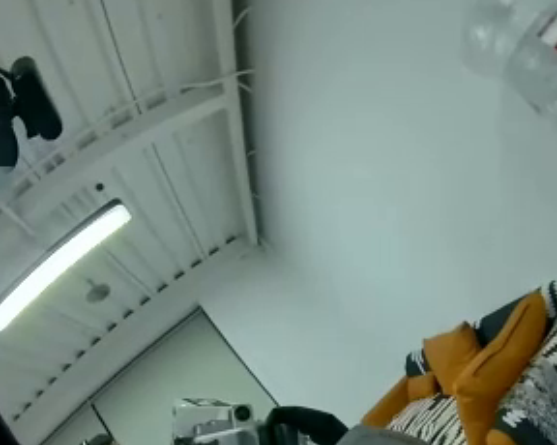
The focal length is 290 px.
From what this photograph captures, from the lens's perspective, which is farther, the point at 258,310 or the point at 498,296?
the point at 258,310

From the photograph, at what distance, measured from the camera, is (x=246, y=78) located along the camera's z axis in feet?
7.01

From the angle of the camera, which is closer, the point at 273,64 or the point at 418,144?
the point at 418,144

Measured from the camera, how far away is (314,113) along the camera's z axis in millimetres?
1691

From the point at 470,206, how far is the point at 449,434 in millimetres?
991

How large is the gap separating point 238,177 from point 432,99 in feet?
6.18

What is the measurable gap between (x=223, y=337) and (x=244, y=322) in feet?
0.97

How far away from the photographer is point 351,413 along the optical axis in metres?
2.35

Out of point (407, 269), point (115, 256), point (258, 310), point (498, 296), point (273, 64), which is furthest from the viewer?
point (258, 310)

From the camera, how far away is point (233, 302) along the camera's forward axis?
3.21 m

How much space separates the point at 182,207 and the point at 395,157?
6.649 ft

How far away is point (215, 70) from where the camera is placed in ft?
6.59

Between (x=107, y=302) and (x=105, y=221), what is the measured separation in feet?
4.55

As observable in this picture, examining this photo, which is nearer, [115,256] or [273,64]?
[273,64]

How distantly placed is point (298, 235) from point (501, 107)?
2020 mm

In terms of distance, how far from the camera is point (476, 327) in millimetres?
1142

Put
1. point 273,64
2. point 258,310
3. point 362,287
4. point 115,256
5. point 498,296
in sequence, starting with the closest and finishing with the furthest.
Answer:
point 498,296 → point 273,64 → point 362,287 → point 115,256 → point 258,310

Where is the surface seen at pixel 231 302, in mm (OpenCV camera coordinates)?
(-548, 865, 3216)

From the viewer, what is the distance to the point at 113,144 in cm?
184.7

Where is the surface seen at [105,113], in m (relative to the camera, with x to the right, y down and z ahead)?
(-1.065, -0.715, 1.810)

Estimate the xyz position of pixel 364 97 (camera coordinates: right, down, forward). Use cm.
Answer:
(36.4, -58.4, 132.8)

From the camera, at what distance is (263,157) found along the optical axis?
250.8cm

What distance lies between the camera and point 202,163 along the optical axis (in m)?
2.60
